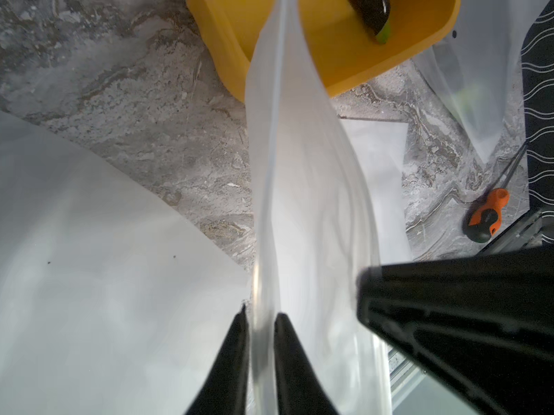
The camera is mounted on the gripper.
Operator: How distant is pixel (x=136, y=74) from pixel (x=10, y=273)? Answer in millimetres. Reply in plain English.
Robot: Straight-line distance, pixel (x=10, y=273) to pixel (x=136, y=74): 149 millimetres.
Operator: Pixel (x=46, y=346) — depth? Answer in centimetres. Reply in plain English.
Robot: The camera sees pixel (x=46, y=346) at a depth of 15.1 centimetres.
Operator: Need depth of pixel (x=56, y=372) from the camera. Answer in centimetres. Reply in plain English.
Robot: The distance from the camera to pixel (x=56, y=372) is 15.6 centimetres.
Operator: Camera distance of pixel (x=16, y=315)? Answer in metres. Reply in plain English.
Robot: Pixel (x=16, y=315) lies at roughly 0.142 metres from the camera.
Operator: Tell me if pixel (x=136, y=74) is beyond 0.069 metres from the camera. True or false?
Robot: True.
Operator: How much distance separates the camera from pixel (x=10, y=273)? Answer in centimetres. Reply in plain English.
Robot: The estimated depth of pixel (x=10, y=273) from the camera is 13.9 centimetres.
